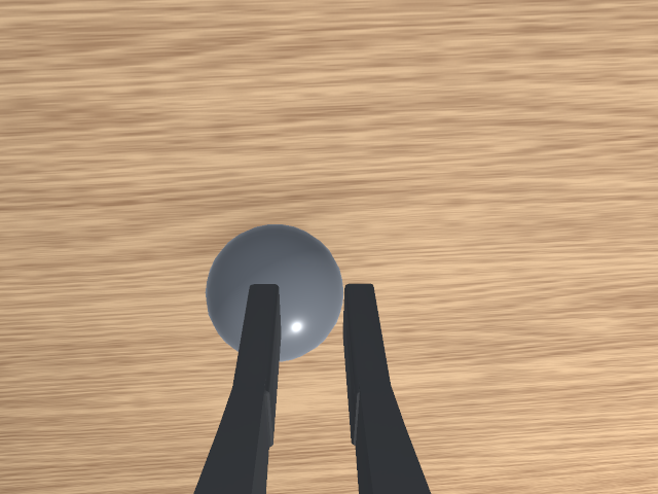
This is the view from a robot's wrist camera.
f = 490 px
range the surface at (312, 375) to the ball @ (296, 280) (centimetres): 11.5
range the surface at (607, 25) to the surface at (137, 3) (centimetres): 16.7
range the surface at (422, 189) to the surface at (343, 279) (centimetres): 5.9
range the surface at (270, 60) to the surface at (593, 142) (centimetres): 13.7
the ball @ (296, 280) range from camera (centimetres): 17.9
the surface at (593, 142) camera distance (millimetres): 204
